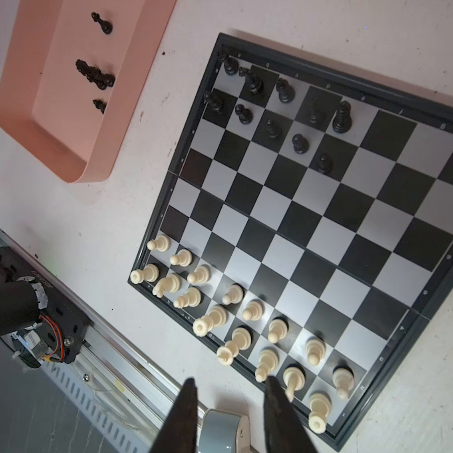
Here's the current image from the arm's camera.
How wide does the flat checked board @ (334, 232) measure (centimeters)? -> 24.7 centimeters.
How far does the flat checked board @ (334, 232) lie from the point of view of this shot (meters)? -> 0.211 meters.
